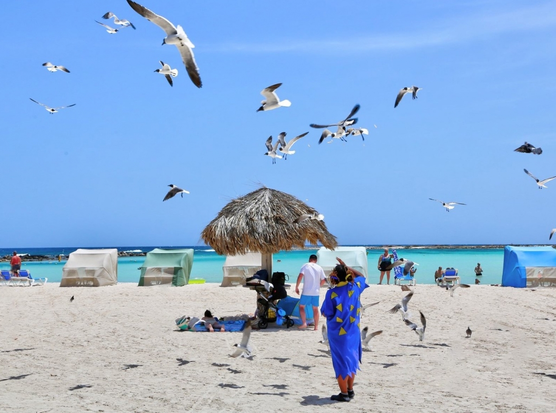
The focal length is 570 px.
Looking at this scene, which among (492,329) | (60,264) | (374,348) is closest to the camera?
(374,348)

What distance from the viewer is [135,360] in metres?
8.23

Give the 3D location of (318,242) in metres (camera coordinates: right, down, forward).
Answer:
(0.82, 0.73, 11.69)

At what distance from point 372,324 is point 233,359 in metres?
4.01

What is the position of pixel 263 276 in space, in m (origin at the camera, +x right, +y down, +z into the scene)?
(-0.27, 1.33, 10.81)

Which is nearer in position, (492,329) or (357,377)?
(357,377)

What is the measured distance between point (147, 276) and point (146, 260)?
1.99 ft

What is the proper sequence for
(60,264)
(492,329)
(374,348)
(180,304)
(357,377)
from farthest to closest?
(60,264)
(180,304)
(492,329)
(374,348)
(357,377)

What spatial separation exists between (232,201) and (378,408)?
23.6 feet

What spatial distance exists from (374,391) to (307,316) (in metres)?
4.82

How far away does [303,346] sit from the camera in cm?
918

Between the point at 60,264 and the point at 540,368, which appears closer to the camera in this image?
the point at 540,368

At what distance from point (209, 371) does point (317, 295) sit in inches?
136

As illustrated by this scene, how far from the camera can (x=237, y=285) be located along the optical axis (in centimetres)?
2031

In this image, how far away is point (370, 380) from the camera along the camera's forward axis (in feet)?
22.6

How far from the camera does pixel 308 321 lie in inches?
442

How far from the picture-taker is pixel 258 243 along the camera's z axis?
1102 cm

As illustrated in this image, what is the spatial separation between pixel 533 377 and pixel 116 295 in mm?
13621

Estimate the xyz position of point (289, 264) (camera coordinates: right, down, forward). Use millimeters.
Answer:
(1045, 5354, 52719)

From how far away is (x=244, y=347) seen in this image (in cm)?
731

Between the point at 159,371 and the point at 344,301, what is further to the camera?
the point at 159,371

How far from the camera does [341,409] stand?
559 cm

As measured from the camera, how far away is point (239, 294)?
17250 millimetres
